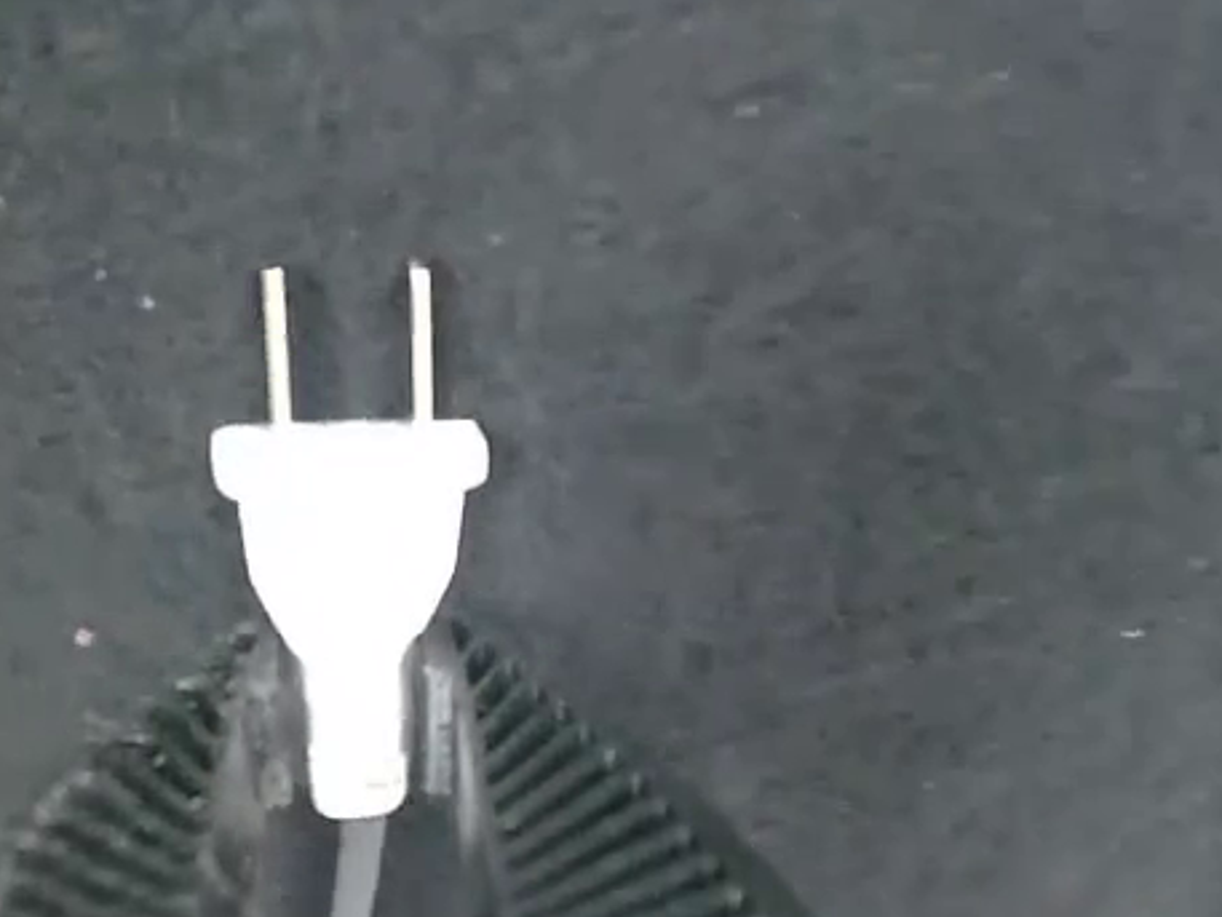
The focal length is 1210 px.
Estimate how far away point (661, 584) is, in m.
0.126
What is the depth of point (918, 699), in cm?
13.7
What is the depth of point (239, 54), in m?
0.100
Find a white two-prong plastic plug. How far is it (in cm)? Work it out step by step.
Pixel: (348, 503)
Edge pixels: (247, 566), (464, 500)
Span in the image = sqrt((464 - 247)**2 + (566 - 500)**2) = 227 px
Real span ~ 2.1 cm
Depth = focal length * real span / span in the image = 1210 * 2.1 / 227 = 11.2 cm
